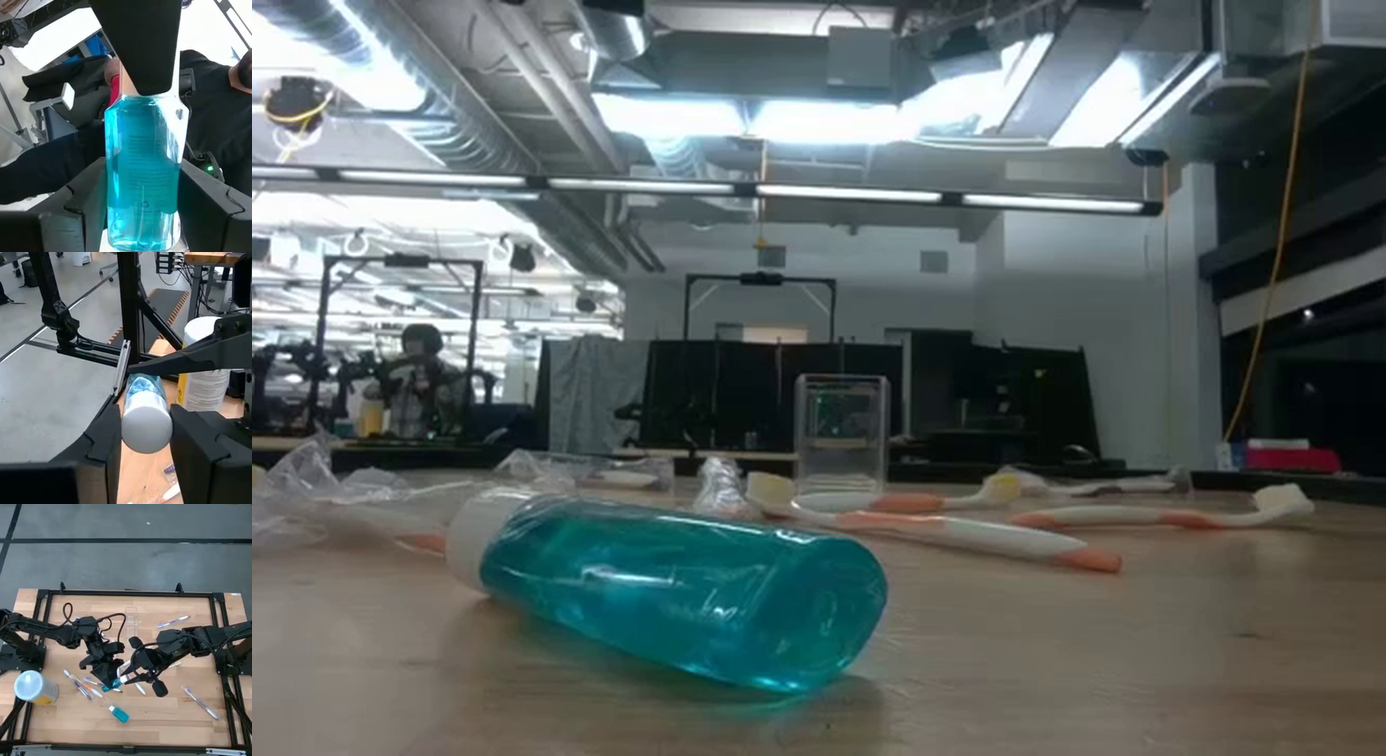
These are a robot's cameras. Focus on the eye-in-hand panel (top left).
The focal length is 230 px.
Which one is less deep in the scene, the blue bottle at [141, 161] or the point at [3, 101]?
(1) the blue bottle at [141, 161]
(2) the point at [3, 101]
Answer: (1)
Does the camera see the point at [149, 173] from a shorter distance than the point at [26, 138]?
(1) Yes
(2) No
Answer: (1)
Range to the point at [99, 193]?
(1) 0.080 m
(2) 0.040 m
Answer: (1)
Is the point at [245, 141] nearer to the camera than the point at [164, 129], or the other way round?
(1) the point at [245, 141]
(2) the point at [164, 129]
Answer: (2)
